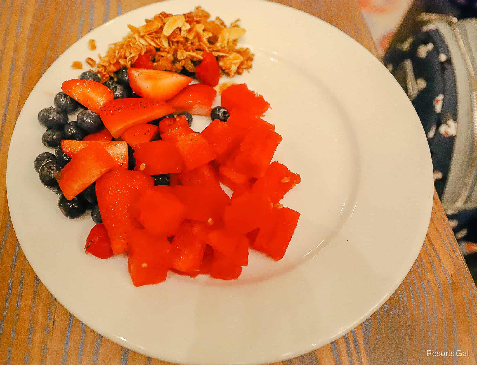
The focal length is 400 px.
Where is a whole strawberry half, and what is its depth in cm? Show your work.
Position in the image: (156, 83)
Endpoints: (129, 80), (190, 83)
Size in the image = sqrt((190 - 129)**2 + (83 - 80)**2) = 61 px
Actual size ~ 3.7 cm
Depth = focal length * actual size / size in the image = 400 * 3.7 / 61 = 24.3 cm
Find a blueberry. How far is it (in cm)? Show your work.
Position in the image: (52, 117)
Endpoints: (38, 116), (67, 118)
Size in the image = sqrt((67 - 38)**2 + (118 - 116)**2) = 29 px
Actual size ~ 1.7 cm
Depth = focal length * actual size / size in the image = 400 * 1.7 / 29 = 23.4 cm
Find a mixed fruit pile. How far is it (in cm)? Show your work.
Position in the image: (168, 172)
Endpoints: (40, 112), (294, 229)
Size in the image = sqrt((294 - 40)**2 + (229 - 112)**2) = 280 px
Actual size ~ 14.6 cm
Depth = focal length * actual size / size in the image = 400 * 14.6 / 280 = 20.9 cm
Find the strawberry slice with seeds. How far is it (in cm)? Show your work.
Position in the image: (131, 113)
Endpoints: (101, 119), (172, 108)
Size in the image = sqrt((172 - 101)**2 + (119 - 108)**2) = 72 px
Actual size ~ 4.1 cm
Depth = focal length * actual size / size in the image = 400 * 4.1 / 72 = 22.8 cm
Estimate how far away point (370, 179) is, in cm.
22.4
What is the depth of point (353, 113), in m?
0.25
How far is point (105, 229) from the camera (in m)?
0.20
